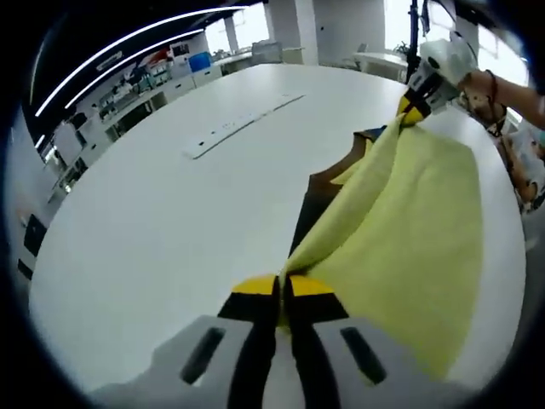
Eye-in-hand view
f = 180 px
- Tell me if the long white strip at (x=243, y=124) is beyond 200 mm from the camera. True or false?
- true
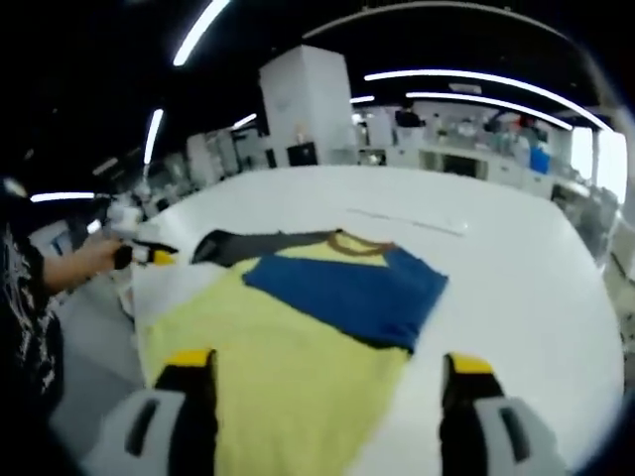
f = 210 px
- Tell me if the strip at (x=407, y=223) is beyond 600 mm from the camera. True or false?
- false
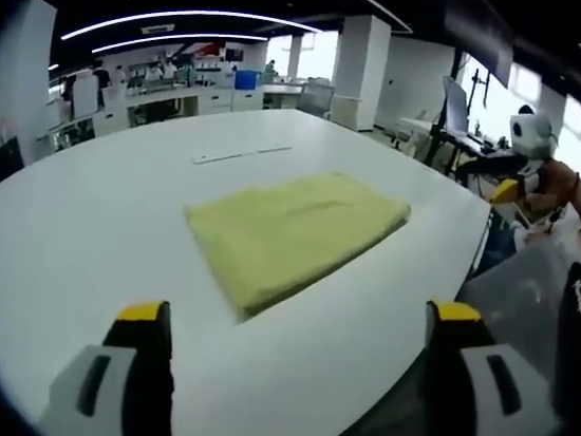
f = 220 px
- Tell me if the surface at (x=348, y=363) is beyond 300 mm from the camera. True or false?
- false
